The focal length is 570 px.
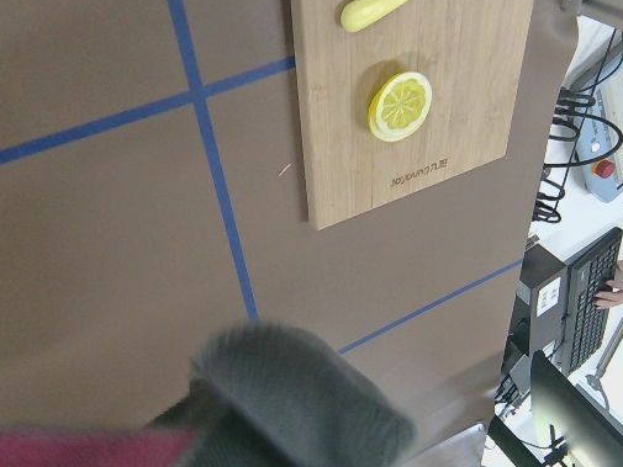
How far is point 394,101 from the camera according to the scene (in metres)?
0.482

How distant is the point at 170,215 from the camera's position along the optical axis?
1.584 feet

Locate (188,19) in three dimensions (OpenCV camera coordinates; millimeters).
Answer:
(-85, -148, 396)

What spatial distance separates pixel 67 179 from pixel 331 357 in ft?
0.893

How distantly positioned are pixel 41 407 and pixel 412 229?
41.6 cm

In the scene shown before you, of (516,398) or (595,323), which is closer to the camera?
(516,398)

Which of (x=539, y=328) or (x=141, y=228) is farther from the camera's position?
(x=539, y=328)

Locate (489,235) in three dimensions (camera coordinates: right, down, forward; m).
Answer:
(0.229, 0.003, 0.735)

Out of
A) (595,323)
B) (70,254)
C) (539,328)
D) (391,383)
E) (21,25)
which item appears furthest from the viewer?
(595,323)

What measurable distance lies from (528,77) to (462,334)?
0.408 metres

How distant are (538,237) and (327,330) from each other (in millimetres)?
494

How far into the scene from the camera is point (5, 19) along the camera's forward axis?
0.345 metres

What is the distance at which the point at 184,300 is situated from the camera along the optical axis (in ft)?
1.788

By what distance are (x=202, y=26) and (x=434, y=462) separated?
0.956 meters

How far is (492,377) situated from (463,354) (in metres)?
0.148

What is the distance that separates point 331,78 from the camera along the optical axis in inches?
18.17

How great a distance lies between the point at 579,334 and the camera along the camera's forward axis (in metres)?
1.267

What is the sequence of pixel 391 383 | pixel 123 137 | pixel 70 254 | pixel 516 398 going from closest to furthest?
pixel 123 137 → pixel 70 254 → pixel 391 383 → pixel 516 398

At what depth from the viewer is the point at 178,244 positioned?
0.504 meters

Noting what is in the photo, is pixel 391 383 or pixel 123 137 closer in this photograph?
pixel 123 137

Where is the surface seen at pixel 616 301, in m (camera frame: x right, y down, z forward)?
(0.654, 0.146, 1.217)

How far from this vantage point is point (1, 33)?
1.144 feet

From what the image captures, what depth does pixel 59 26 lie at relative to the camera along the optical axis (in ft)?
1.183
